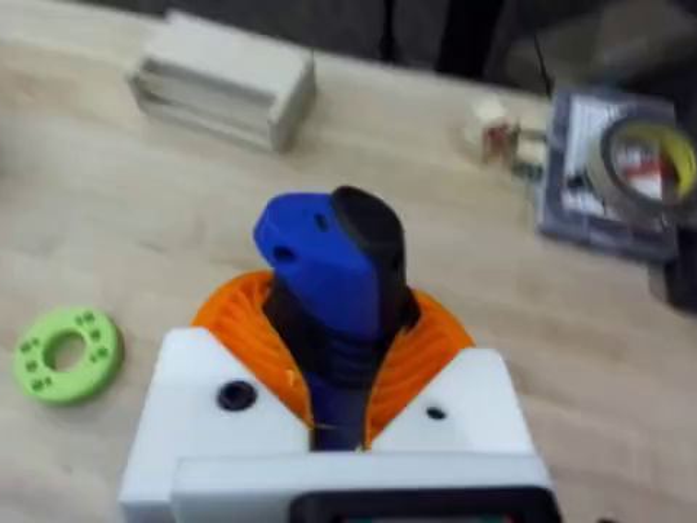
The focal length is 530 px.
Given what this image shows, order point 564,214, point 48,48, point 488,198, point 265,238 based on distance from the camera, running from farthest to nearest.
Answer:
point 48,48
point 488,198
point 564,214
point 265,238

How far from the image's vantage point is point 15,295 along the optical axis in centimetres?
50.6

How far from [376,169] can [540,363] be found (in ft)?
0.86

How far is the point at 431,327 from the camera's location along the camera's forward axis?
176 millimetres

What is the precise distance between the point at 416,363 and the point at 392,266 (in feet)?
0.10

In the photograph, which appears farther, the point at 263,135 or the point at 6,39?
the point at 6,39

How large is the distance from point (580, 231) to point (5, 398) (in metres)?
0.55

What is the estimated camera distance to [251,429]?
0.14 metres

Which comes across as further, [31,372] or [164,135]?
[164,135]

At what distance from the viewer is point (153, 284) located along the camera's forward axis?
51.7 centimetres

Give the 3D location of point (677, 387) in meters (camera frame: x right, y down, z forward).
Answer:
(0.294, 0.113, 0.487)

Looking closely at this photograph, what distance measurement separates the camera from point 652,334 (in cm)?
51.1

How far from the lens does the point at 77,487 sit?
428mm

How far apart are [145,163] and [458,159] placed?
350 millimetres

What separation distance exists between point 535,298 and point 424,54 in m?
1.63

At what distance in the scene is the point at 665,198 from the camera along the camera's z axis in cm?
50.6

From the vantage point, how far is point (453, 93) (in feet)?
2.12

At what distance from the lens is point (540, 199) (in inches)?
21.26

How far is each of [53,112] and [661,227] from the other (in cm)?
67.4

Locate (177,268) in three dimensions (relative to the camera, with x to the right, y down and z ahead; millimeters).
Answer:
(-171, 6, 527)

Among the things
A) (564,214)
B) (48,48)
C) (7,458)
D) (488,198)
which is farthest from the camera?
(48,48)

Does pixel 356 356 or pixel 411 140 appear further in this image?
pixel 411 140

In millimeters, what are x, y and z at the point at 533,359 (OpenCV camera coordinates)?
(169, 90, 495)
